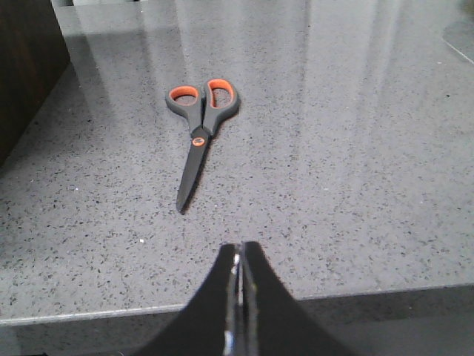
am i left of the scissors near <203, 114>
No.

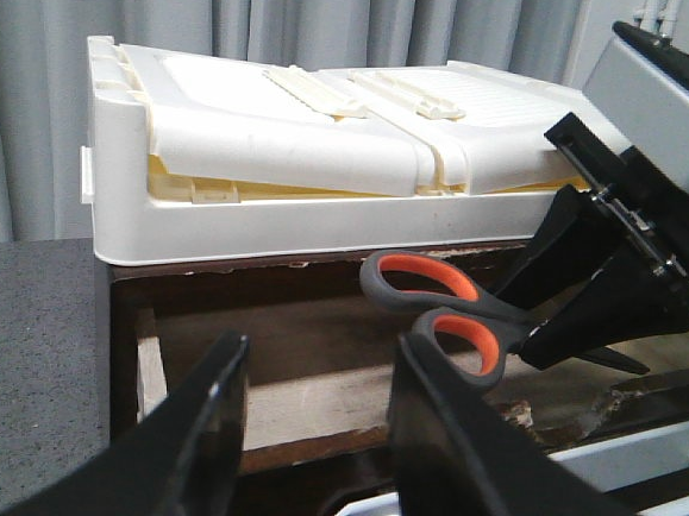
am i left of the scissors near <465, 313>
Yes.

